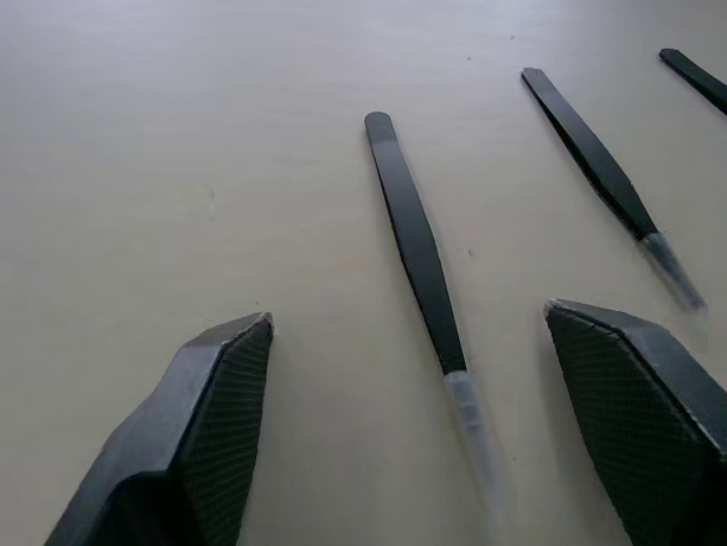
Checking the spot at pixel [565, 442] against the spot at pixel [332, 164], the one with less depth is the spot at pixel [565, 442].
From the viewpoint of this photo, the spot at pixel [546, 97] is 15.9 centimetres away.
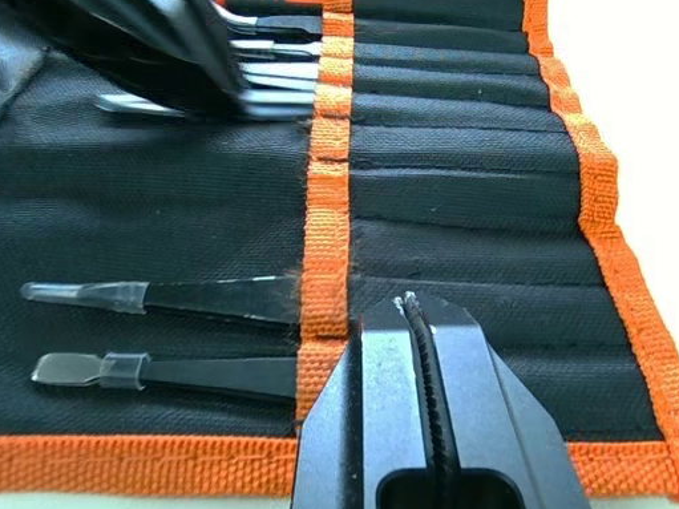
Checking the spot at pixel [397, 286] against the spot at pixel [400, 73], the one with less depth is the spot at pixel [397, 286].
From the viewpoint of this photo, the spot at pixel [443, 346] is 7.2 centimetres away.
